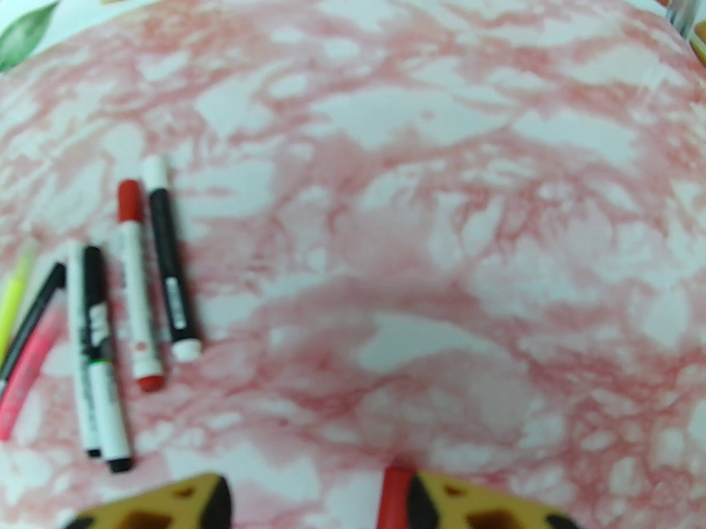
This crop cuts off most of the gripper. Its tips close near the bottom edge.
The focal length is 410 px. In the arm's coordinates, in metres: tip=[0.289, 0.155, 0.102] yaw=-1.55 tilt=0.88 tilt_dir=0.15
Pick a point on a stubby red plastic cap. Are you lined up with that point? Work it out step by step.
Stubby red plastic cap: pixel (395, 506)
Spot straight below the gripper: (359, 476)
Gap right in the picture ≈ 0.017 m
Gap up in the picture ≈ -0.014 m
Picture right, in the arm's axes = (cos(yaw), sin(yaw)) = (cos(-1.55), sin(-1.55)) = (0.021, -1.000)
Picture up, in the arm's axes = (-sin(yaw), cos(yaw)) = (1.000, 0.021)
Move = gap right × picture right + gap up × picture up = 0.017 × (0.021, -1.000) + (-0.014) × (1.000, 0.021) = (-0.014, -0.017) m
New position = tip + move = (0.289, 0.155) + (-0.014, -0.017) = (0.275, 0.138) m
Distance to move = √((-0.014)² + (-0.017)²) = 0.022 m
Lined up (within 0.02 m)? 0.022 ≥ 0.02, so no
